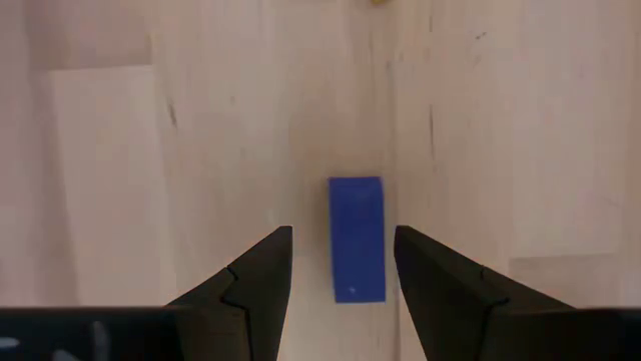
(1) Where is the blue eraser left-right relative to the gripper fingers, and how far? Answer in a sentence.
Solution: With respect to the gripper tips, the lateral displacement of the blue eraser is 4 millimeters right.
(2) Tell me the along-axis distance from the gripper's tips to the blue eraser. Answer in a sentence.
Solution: Counting only the direction the gripper points, the blue eraser is ahead of the jaw tips by 16 millimeters.
